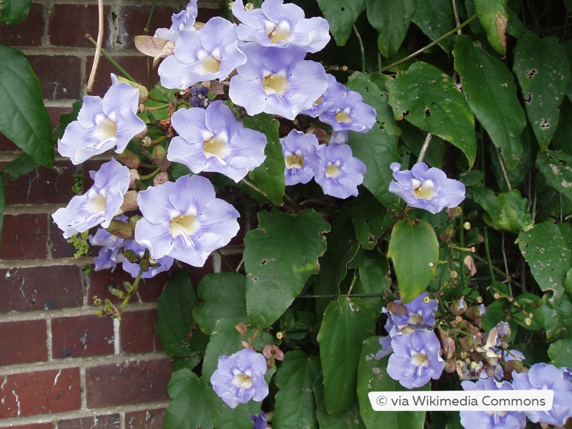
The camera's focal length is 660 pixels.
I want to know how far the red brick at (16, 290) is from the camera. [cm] 93.0 cm.
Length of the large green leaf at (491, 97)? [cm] close to 17.6 cm
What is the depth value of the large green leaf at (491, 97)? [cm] Close to 83.7 cm.
